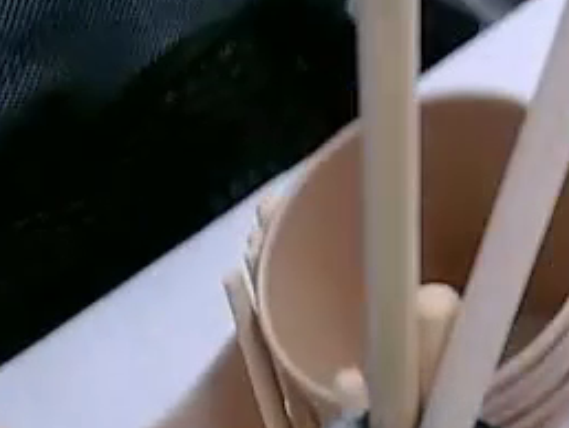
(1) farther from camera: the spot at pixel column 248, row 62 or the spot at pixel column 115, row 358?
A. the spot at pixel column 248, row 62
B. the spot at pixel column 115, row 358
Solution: A
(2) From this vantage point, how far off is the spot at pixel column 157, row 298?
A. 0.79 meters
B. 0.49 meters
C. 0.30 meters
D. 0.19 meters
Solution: B
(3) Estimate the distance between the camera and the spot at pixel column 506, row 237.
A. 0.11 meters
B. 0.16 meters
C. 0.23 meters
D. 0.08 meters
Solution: A
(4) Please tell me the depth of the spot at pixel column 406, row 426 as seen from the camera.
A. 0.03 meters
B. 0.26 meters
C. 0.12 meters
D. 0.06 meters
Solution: C
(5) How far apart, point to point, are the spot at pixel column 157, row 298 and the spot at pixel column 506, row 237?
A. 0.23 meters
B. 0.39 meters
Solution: B
